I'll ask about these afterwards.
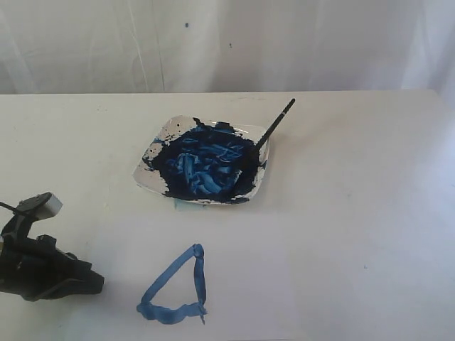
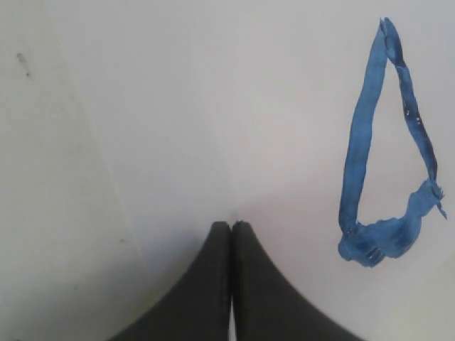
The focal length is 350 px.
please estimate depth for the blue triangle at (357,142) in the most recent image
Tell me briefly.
Close to 17.5 centimeters.
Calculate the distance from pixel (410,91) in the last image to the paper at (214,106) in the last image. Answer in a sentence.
The distance is about 12.9 centimeters.
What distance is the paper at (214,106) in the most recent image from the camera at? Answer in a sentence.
The camera is 13.5 centimeters from the paper at (214,106) in the most recent image.
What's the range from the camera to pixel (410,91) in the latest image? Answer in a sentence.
It's roughly 20.1 centimeters from the lens.
